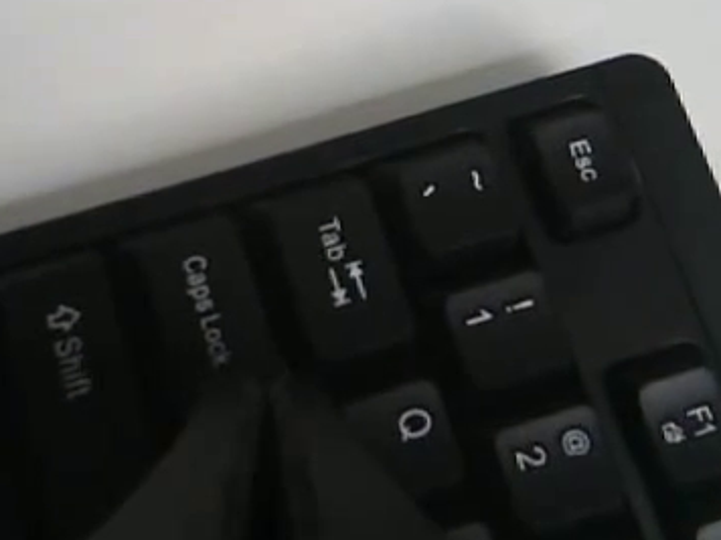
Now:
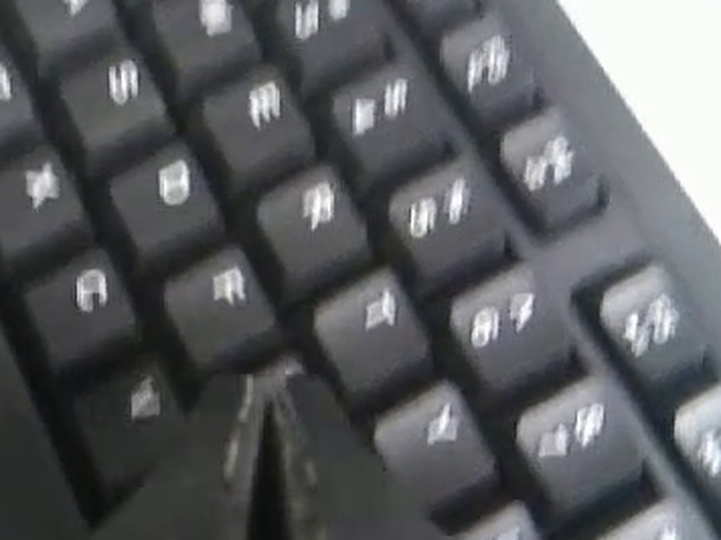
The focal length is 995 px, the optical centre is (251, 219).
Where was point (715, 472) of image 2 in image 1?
out of view
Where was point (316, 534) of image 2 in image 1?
on the gripper
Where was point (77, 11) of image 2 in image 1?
hidden
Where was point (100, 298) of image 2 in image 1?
out of view
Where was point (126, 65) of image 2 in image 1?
out of view
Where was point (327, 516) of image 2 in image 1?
on the gripper
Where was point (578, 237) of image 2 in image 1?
out of view
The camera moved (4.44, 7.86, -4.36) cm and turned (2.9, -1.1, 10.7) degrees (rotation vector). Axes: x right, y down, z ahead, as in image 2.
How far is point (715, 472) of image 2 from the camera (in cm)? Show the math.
In image 1: out of view, so can't triangulate
Depth ≈ 14.5 cm
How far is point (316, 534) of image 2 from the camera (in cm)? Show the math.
In image 1: it moves with the camera, so can't triangulate
Depth ≈ 7.8 cm
